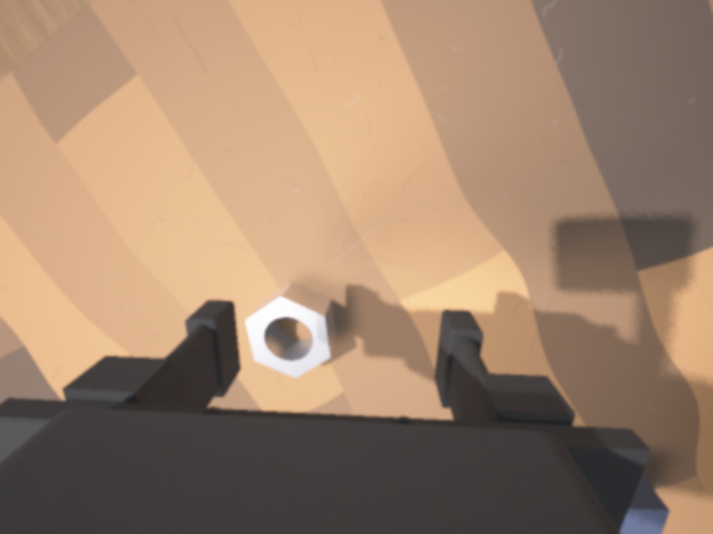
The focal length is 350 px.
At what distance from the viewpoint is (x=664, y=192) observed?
0.152 metres

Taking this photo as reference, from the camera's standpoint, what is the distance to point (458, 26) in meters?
0.139

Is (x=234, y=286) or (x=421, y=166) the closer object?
(x=421, y=166)

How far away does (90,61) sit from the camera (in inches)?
6.15

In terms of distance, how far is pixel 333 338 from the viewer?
181mm

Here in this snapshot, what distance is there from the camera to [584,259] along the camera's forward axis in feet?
0.538

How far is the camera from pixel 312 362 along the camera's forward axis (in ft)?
0.565

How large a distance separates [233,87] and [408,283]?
4.76 inches

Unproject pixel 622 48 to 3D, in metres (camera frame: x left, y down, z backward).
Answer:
(-0.105, -0.086, -0.136)

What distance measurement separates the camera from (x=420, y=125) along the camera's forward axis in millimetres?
152

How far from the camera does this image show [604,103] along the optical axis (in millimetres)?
143

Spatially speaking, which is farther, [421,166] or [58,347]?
[58,347]

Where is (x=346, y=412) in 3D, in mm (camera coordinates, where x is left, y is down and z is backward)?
(6, 86, -206)

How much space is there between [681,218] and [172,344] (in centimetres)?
26.4

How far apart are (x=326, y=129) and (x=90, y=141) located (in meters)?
0.113

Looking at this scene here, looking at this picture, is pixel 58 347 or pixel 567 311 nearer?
pixel 567 311
